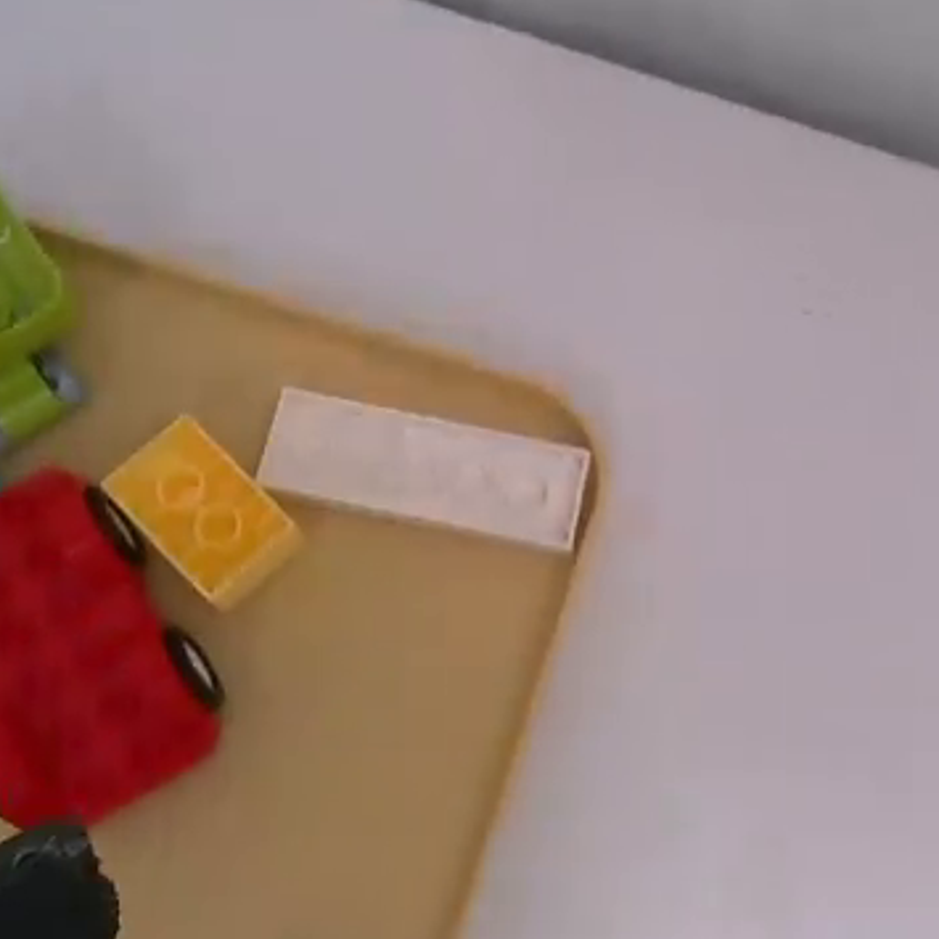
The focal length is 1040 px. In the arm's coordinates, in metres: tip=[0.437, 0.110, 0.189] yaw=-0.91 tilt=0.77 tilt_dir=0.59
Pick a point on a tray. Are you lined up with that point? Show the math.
Tray: pixel (403, 710)
Going straight down, the gripper lands at: (551, 856)
Gap right in the picture ≈ -0.044 m
Gap up in the picture ≈ 0.042 m
Picture right, in the arm's axes = (cos(yaw), sin(yaw)) = (cos(-0.91), sin(-0.91)) = (0.614, -0.790)
Picture up, in the arm's axes = (-sin(yaw), cos(yaw)) = (0.790, 0.614)
Move = gap right * picture right + gap up * picture up = -0.044 * (0.614, -0.790) + 0.042 * (0.790, 0.614) = (0.006, 0.061) m
New position = tip + move = (0.437, 0.110) + (0.006, 0.061) = (0.443, 0.171) m
Length of the move = sqrt(0.006^2 + 0.061^2) = 0.061 m
Lined up (within 0.02 m)? 0.061 >= 0.02, so no
